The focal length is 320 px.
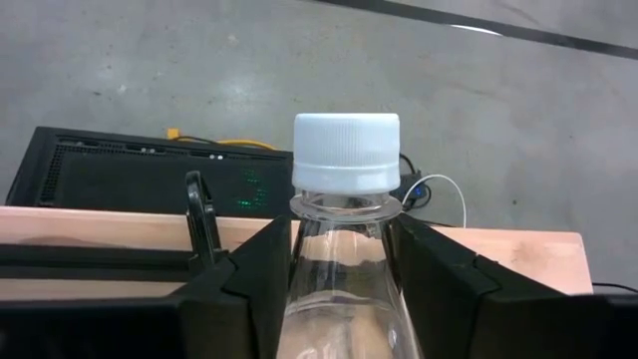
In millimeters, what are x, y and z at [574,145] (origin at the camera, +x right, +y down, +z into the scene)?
(1171, -144, 1458)

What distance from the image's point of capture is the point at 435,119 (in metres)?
1.341

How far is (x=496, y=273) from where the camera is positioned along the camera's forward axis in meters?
0.067

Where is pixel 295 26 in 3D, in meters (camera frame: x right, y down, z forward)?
(-0.089, -0.615, 1.323)

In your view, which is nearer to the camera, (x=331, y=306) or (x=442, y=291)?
(x=442, y=291)

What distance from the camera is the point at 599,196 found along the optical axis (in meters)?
1.405

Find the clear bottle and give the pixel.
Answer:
(340, 260)

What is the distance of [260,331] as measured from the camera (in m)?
0.066

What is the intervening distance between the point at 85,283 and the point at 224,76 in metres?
1.098

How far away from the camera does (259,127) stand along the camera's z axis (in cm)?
116.6

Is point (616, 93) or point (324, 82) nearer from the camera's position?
point (324, 82)

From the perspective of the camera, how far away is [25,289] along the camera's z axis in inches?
7.83

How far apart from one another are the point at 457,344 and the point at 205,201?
17.4cm

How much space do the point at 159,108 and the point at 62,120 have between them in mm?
296

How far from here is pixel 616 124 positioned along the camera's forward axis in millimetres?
1544

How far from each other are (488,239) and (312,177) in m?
0.234

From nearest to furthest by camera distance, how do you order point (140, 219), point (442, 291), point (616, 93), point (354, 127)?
point (442, 291) → point (354, 127) → point (140, 219) → point (616, 93)

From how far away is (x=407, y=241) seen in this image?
93 mm
